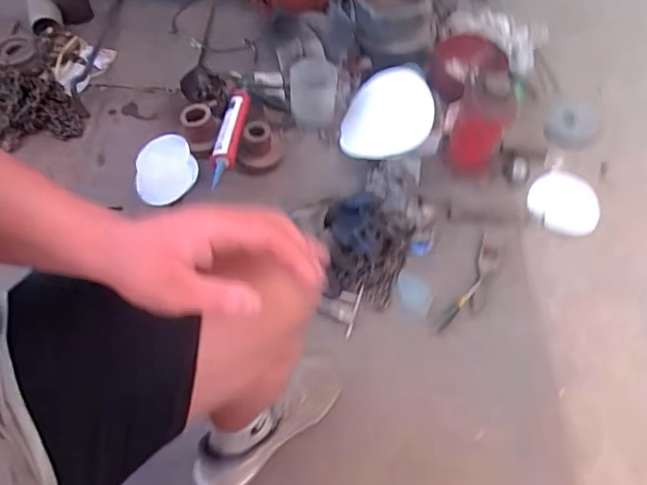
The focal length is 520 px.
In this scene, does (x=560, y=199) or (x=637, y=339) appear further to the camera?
(x=560, y=199)

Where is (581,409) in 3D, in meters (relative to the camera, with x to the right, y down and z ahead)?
(0.493, 0.319, 0.996)

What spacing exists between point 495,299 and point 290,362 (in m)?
0.661

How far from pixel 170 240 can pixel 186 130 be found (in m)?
0.991

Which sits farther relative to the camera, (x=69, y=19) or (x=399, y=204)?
(x=69, y=19)

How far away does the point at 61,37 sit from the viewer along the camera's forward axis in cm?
155.2

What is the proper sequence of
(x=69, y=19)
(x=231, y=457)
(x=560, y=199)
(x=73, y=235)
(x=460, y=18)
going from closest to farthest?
(x=73, y=235)
(x=231, y=457)
(x=560, y=199)
(x=460, y=18)
(x=69, y=19)

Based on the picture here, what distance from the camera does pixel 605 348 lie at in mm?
1069

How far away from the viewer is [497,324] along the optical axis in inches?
42.68

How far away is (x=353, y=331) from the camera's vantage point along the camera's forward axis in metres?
1.090

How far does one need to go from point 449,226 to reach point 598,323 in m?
0.369

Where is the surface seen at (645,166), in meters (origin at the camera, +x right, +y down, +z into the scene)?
(0.852, -0.201, 1.377)

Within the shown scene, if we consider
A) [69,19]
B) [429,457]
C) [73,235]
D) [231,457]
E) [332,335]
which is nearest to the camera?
[73,235]

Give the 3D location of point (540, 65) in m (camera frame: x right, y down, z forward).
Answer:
(0.622, -0.508, 1.493)

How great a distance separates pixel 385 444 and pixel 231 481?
302 millimetres

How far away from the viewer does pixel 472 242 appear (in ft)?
3.839

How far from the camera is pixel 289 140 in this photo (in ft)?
4.395

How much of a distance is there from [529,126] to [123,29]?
50.74 inches

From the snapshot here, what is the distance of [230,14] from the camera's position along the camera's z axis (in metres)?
1.521

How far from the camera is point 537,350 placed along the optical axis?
1048 millimetres

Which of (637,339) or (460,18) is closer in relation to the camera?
(637,339)

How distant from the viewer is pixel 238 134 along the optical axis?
1.257m

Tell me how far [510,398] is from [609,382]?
0.685ft
